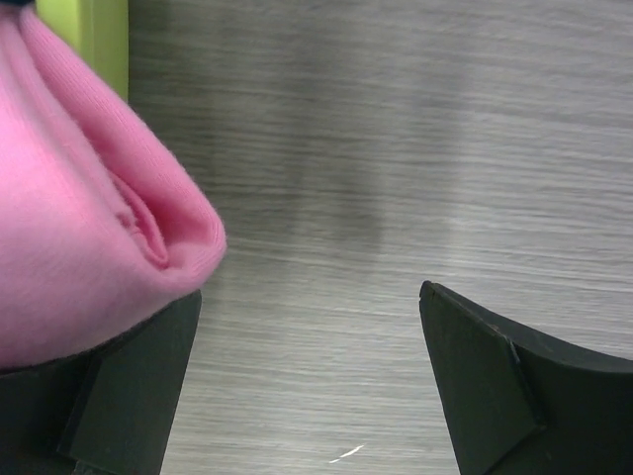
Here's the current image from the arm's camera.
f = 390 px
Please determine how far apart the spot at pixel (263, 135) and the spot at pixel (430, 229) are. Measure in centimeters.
8.6 centimeters
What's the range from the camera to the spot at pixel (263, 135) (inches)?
6.4 inches
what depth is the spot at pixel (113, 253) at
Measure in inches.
3.9 inches
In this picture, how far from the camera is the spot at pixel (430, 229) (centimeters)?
17.9 centimeters
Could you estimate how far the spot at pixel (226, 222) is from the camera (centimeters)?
17.4 centimeters
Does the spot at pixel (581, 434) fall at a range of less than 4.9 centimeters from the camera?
no
